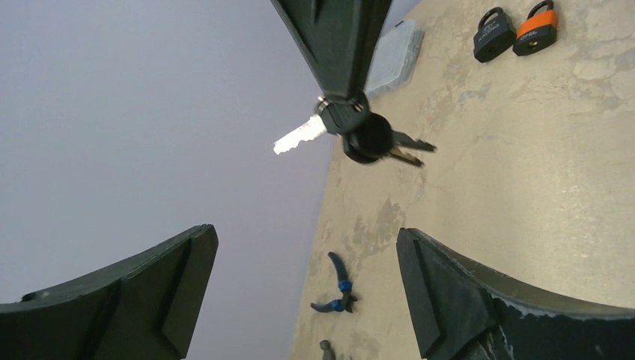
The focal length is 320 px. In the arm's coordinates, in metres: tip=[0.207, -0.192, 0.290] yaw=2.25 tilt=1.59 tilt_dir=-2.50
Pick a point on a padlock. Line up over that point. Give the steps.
Padlock: at (536, 37)
Going straight down, the gripper lands at: (615, 341)
Offset right in the image: about 0.115 m (as if seen from straight overhead; perspective puts the point's pixel left of the landing spot)
Offset up in the image: about 0.314 m
Image right, in the arm's axes = (cos(yaw), sin(yaw)) = (cos(2.25), sin(2.25)) = (-0.628, 0.778)
Image up, in the arm's axes = (-sin(yaw), cos(yaw)) = (-0.778, -0.628)
Move = offset right * image right + offset up * image up = 0.115 * (-0.628, 0.778) + 0.314 * (-0.778, -0.628) = (-0.317, -0.108) m
New position = tip + move = (0.207, -0.192) + (-0.317, -0.108) = (-0.110, -0.300) m
Distance to move = sqrt((-0.317)^2 + (-0.108)^2) = 0.335 m
Lined up already (within 0.02 m)? 0.335 >= 0.02, so no
